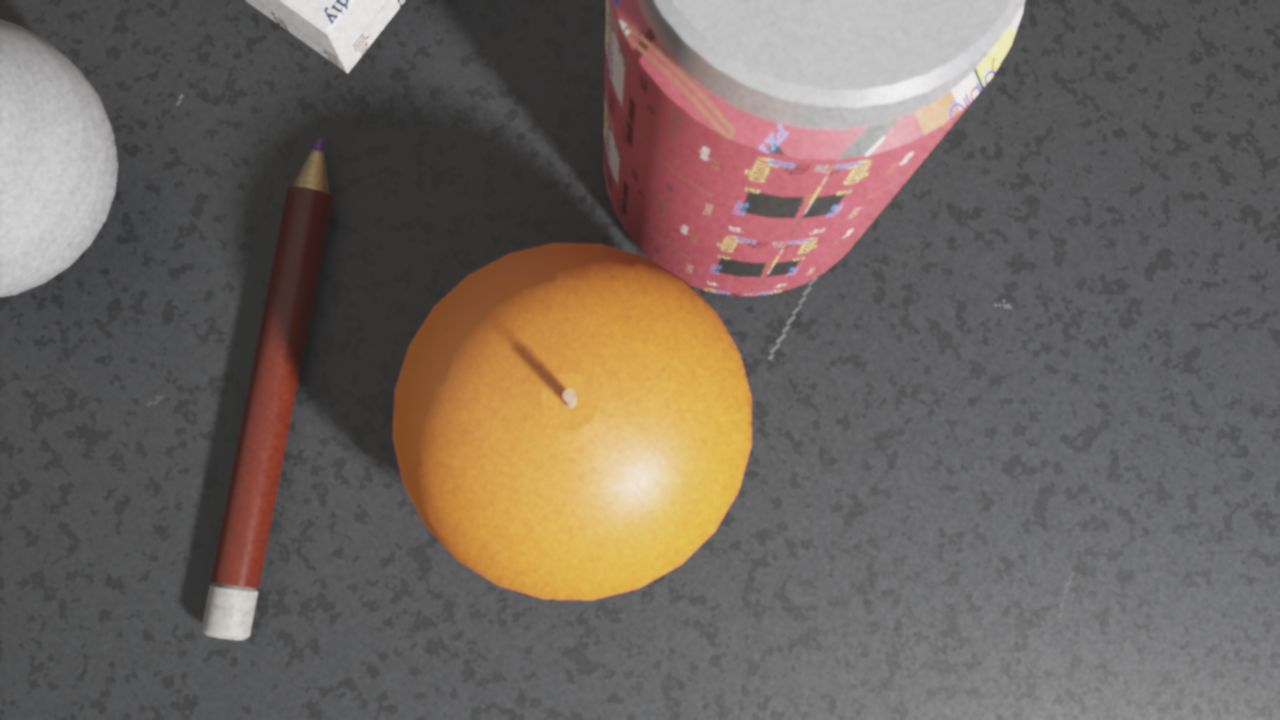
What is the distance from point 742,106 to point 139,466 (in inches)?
7.82

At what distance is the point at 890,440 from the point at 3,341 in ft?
0.746

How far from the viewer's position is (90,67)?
1.150ft

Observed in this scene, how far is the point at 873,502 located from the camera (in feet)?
1.117

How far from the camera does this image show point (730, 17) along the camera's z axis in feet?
0.674

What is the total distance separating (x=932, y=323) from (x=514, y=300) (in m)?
0.125

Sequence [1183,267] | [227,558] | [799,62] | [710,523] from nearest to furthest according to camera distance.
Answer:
[799,62] < [710,523] < [227,558] < [1183,267]

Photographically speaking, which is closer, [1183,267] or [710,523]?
[710,523]

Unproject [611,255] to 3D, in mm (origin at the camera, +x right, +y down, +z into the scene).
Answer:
(-6, -23, 290)

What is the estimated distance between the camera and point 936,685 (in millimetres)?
334

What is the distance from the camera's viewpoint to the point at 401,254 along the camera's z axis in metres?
0.346

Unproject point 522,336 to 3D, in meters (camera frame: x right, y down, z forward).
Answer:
(-0.024, -0.005, 0.271)

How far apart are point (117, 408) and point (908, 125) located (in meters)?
0.217

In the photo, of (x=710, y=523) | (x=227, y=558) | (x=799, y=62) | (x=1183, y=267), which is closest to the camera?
(x=799, y=62)

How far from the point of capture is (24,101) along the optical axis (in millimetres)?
291

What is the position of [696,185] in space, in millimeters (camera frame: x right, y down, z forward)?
(11, -34, 258)

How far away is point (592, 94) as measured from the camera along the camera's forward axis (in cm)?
35.4

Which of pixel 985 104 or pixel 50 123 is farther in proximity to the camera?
pixel 985 104

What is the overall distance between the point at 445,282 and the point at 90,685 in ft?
0.433

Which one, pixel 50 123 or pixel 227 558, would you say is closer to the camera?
pixel 50 123

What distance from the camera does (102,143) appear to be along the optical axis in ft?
1.016

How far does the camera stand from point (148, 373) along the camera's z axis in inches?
13.36
